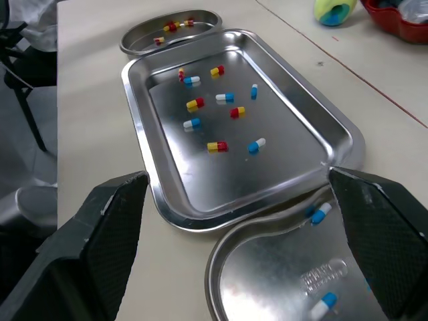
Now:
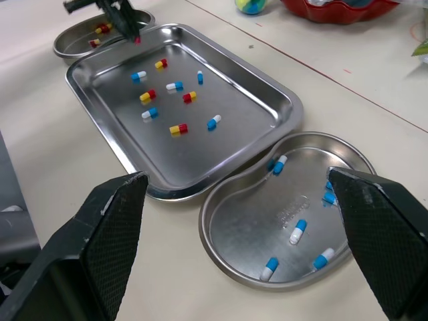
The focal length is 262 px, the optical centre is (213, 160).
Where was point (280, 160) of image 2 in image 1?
[322, 209]
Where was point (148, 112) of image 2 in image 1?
[190, 122]
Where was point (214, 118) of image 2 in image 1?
[257, 141]
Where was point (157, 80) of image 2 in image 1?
[209, 88]
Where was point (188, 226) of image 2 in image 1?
[198, 262]
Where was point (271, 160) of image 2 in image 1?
[311, 206]
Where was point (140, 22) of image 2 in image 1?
[207, 23]
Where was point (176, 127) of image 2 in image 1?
[215, 144]
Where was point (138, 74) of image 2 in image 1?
[192, 79]
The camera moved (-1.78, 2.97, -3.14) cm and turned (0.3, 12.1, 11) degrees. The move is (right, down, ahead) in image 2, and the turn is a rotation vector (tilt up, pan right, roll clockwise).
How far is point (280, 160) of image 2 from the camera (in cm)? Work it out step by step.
Same point in image 1: (322, 209)
Lens distortion: small
Without the rotation = (322, 209) rotated by (-0.3, -12.1, -11) degrees = (269, 192)
Shift in y = 192 − 160 = 32 px
Pixels from centre = 192 − 160 = 32 px
Depth = (focal length × move down − pixels from centre × move ahead) ÷ shift = (262 × 2.97 − 32 × (-3.14)) ÷ 32 = (778.14 − (-100.48)) ÷ 32 = 878.62 ÷ 32 = 27.5 cm
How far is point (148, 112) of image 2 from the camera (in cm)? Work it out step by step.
Same point in image 1: (190, 122)
Lens distortion: small
Without the rotation = (190, 122) rotated by (-0.3, -12.1, -11) degrees = (126, 132)
Shift in x = 126 − 148 = -22 px
Pixels from centre = 126 − 213 = -87 px
Depth = (focal length × move right − pixels from centre × move ahead) ÷ shift = (262 × (-1.78) − (-87) × (-3.14)) ÷ (-22) = (-466.36 − 273.18) ÷ (-22) = -739.54 ÷ (-22) = 33.6 cm
